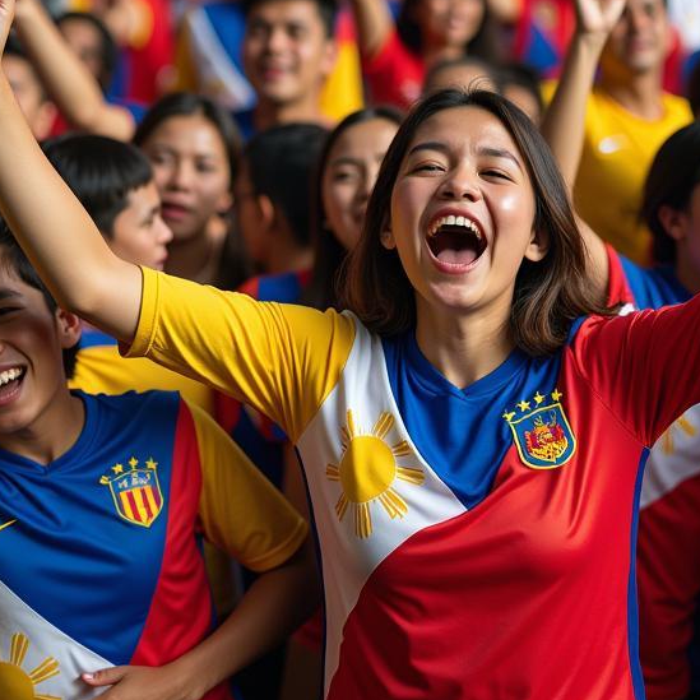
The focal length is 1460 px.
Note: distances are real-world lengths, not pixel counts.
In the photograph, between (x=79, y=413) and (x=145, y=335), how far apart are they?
0.40m

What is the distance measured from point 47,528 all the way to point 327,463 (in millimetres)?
461

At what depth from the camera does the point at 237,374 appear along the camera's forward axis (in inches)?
82.5

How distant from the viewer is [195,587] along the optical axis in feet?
7.71

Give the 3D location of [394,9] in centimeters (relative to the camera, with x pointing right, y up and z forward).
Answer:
(19, 148, 628)

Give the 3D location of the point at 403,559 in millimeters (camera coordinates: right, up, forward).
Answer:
(73, -280, 1990)

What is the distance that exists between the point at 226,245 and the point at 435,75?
31.4 inches

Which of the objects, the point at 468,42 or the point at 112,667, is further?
the point at 468,42

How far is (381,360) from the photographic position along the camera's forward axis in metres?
2.15

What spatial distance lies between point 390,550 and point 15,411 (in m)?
0.63

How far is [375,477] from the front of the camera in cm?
203

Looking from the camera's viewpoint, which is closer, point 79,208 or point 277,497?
point 79,208

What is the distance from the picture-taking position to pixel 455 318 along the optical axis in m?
2.11

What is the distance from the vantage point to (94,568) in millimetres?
2240

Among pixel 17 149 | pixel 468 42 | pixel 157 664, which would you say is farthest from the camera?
pixel 468 42

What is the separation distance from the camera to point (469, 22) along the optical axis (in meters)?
4.90

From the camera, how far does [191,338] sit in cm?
205

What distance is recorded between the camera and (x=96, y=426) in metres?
2.35

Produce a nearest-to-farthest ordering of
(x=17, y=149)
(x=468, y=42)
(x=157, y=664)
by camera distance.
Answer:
(x=17, y=149) → (x=157, y=664) → (x=468, y=42)

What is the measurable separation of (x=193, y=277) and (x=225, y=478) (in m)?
1.24

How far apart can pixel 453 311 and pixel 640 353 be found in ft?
0.88

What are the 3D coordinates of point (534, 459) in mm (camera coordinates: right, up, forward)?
(253, -149, 2006)

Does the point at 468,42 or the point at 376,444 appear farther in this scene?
the point at 468,42
